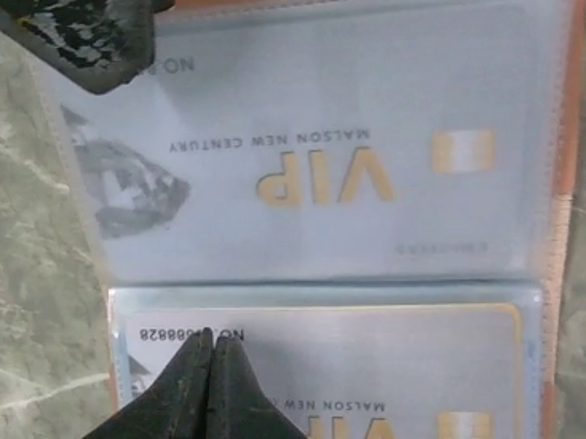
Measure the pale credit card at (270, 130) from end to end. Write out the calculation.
Real size ≈ 10.0 cm
Endpoints: (59, 134), (555, 126)
Apparent size = √((555 - 59)² + (134 - 126)²) = 496 px
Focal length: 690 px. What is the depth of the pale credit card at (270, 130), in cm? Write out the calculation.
Distance = focal length · real size / apparent size = 690 · 10.0 / 496 = 13.9 cm
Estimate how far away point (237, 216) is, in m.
0.145
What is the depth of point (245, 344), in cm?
15.4
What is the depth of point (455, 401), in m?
0.148
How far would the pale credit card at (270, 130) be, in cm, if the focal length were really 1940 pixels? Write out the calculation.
Distance = focal length · real size / apparent size = 1940 · 10.0 / 496 = 39.1 cm
